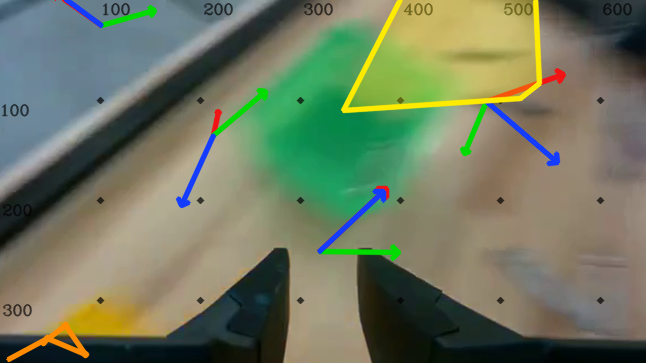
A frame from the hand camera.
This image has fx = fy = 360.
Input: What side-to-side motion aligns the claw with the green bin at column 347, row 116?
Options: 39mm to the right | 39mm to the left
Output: 39mm to the right
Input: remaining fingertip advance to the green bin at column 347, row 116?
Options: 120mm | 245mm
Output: 245mm
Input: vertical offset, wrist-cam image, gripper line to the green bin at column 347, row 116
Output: 17mm up
